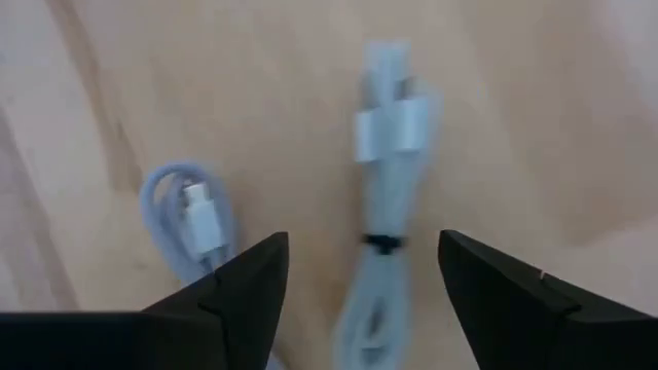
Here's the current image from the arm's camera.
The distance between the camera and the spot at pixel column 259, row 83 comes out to 14 centimeters.
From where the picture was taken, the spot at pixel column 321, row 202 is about 13 centimeters away.
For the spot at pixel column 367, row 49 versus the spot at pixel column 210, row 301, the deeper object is the spot at pixel column 367, row 49.
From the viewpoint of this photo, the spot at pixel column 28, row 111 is 15 centimeters away.
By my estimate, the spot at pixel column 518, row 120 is 12 centimeters from the camera.
